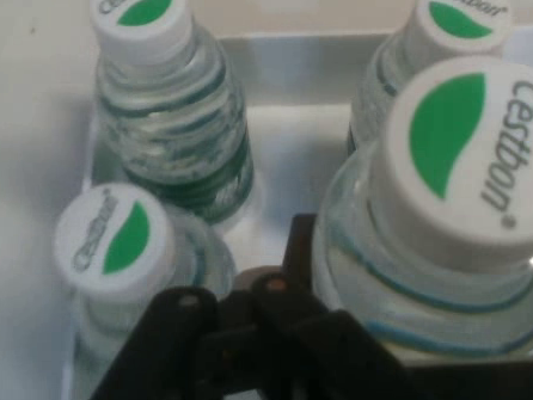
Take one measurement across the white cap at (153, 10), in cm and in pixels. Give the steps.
Actual size ≈ 3.0 cm
Endpoints: (94, 27), (186, 1)
Size in pixels = √((186 - 94)² + (27 - 1)²) = 96 px
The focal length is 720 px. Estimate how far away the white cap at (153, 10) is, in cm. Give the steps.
Depth = focal length × actual size / size in pixels = 720 × 3.0 / 96 = 22.5 cm
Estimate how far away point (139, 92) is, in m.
0.256
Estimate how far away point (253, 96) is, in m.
0.412
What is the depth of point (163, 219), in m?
0.201
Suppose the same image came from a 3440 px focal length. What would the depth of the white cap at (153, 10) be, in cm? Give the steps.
Depth = focal length × actual size / size in pixels = 3440 × 3.0 / 96 = 107.5 cm
